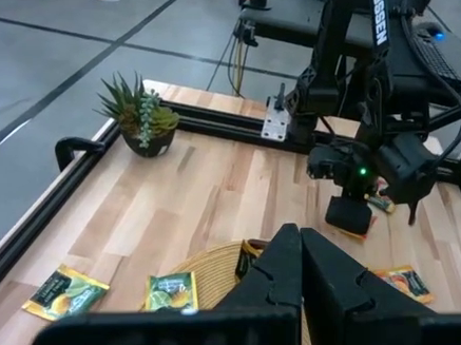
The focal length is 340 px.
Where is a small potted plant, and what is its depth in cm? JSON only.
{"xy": [148, 120], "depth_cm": 60.5}
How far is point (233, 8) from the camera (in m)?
3.98
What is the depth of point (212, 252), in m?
0.52
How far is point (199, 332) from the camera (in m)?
0.04
